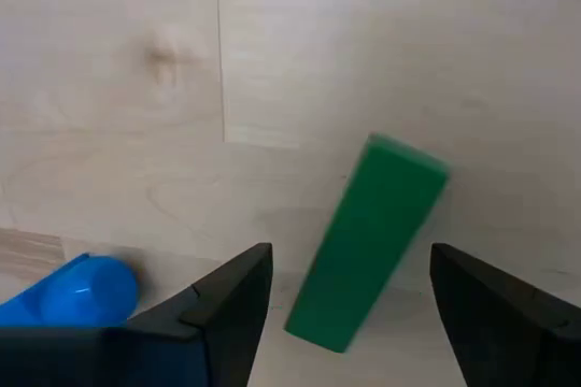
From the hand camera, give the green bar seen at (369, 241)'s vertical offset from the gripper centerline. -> up: 0.6 cm
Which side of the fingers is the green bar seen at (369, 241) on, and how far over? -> right: 0.4 cm
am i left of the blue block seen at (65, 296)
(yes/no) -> no
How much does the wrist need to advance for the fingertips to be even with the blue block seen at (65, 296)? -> 0.5 cm
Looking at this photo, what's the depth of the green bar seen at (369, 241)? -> 10.5 cm
